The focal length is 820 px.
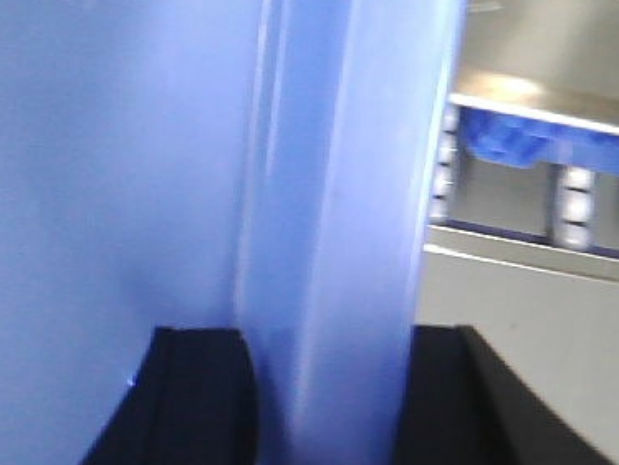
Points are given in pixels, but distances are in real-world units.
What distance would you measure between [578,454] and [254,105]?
0.084 meters

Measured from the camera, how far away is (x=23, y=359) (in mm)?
145

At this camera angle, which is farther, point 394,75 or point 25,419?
point 25,419

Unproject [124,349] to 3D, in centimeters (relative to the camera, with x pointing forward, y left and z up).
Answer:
(14.6, 3.3, -2.1)

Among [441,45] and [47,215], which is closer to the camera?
[441,45]

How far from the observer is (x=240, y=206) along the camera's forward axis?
0.471ft

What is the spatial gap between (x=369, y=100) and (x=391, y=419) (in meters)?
0.037

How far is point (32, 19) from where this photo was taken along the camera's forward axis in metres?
0.143

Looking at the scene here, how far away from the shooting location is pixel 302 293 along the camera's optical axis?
0.102 metres

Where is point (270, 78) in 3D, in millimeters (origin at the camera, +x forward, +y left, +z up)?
(143, 7, 28)

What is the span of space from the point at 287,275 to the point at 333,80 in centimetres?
2.8

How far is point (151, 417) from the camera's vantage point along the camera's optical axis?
0.304 ft

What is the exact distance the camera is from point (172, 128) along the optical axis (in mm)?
144

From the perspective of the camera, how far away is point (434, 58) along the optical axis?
0.096 meters

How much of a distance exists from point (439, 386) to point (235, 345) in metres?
0.027

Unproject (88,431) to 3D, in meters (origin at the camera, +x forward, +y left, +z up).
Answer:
(0.147, 0.039, -0.035)

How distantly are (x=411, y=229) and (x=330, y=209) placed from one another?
1.0cm

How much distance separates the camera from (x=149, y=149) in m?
0.144

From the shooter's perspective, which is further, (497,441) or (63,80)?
(63,80)

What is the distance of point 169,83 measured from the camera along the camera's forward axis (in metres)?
0.144
